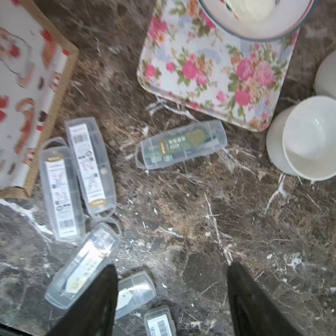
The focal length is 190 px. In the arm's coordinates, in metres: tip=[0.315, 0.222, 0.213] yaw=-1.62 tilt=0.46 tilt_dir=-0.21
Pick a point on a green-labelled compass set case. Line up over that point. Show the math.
Green-labelled compass set case: at (182, 143)
Going straight down, the gripper lands at: (163, 199)
Offset right in the picture ≈ 0.027 m
Offset up in the picture ≈ 0.080 m
Picture right, in the arm's axes = (cos(yaw), sin(yaw)) = (cos(-1.62), sin(-1.62)) = (-0.049, -0.999)
Picture up, in the arm's axes = (-sin(yaw), cos(yaw)) = (0.999, -0.049)
Move = offset right × picture right + offset up × picture up = 0.027 × (-0.049, -0.999) + 0.080 × (0.999, -0.049) = (0.079, -0.031) m
New position = tip + move = (0.315, 0.222) + (0.079, -0.031) = (0.394, 0.191) m
Length of the move = √(0.079² + (-0.031)²) = 0.085 m
Lined up before the move (within 0.02 m)? 0.085 ≥ 0.02, so no
